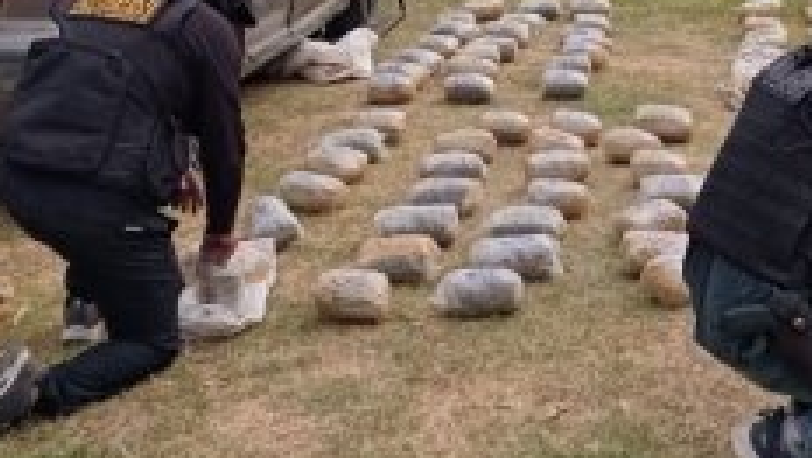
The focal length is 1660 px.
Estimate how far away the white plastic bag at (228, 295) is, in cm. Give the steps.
Opposite edges: (239, 241), (239, 335)
Actual size ~ 25.6 cm
Apparent size = 335 - 241 = 94 px
Depth = focal length * actual size / apparent size = 1660 * 25.6 / 94 = 452.1 cm
